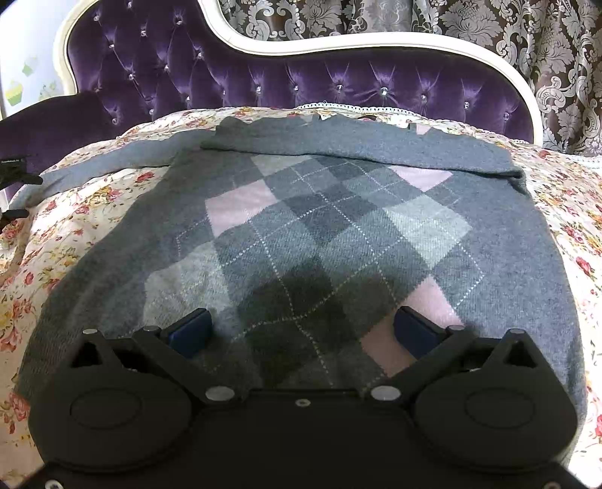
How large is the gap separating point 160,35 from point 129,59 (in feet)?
0.331

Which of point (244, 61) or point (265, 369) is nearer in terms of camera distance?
point (265, 369)

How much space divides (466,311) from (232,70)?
680 millimetres

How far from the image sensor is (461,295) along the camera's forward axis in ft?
0.461

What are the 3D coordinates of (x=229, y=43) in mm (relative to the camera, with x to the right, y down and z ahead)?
(-186, -517, 541)

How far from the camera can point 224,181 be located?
0.240 meters

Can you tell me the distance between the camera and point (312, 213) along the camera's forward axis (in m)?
0.190

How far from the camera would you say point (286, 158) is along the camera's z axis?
10.84 inches

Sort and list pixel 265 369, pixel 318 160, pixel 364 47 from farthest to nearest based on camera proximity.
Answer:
pixel 364 47, pixel 318 160, pixel 265 369

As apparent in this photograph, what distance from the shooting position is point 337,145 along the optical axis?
296 mm

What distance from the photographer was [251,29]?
526 mm

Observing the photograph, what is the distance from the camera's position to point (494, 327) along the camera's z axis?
0.123m

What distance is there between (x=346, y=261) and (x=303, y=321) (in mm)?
44

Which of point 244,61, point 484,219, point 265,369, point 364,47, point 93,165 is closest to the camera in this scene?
point 265,369

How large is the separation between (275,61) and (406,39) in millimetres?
294

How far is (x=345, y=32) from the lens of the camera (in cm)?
49.5

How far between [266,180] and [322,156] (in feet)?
0.251

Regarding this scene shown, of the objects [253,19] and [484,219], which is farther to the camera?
[253,19]

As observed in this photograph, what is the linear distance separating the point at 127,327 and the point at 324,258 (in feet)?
0.376

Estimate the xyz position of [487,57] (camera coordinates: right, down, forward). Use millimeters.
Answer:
(390, -418, 402)

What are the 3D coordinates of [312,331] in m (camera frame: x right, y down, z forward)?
(0.004, 0.037, 0.131)

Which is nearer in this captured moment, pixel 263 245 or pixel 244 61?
pixel 263 245

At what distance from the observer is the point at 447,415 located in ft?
0.152
